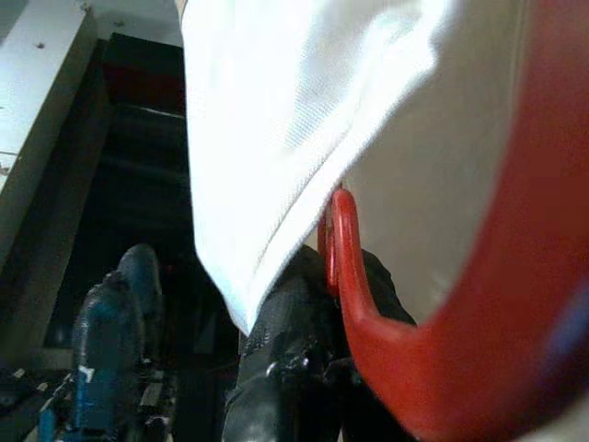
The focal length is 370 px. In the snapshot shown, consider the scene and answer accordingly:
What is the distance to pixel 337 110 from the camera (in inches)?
3.23

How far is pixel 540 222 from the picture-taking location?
2.55 inches

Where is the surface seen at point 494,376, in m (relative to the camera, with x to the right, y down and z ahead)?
(0.034, 0.026, 0.062)

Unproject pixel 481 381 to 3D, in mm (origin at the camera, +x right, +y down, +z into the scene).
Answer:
(32, 27, 63)

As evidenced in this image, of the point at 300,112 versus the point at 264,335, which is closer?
the point at 264,335

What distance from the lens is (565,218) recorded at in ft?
0.199

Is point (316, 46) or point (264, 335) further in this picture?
point (316, 46)

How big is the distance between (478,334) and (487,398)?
10mm

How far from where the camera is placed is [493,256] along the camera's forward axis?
0.237 ft

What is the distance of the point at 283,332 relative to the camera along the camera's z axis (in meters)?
0.062

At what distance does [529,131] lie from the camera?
7.8 cm

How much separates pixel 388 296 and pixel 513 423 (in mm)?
28

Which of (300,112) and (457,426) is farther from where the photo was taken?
(300,112)

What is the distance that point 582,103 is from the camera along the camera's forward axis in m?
0.065

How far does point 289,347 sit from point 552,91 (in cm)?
7.0

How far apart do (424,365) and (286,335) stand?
0.027 metres

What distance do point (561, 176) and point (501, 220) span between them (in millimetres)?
15

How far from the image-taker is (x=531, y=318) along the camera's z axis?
0.061 m

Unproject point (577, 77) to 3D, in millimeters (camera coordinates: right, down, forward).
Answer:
(52, -26, 68)

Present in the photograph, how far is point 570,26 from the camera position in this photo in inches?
2.93

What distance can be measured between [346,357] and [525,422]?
0.102 ft
